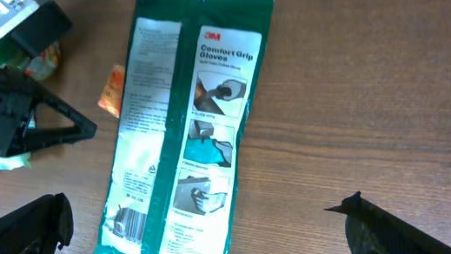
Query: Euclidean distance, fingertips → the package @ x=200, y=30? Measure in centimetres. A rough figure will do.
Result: approx. 22 cm
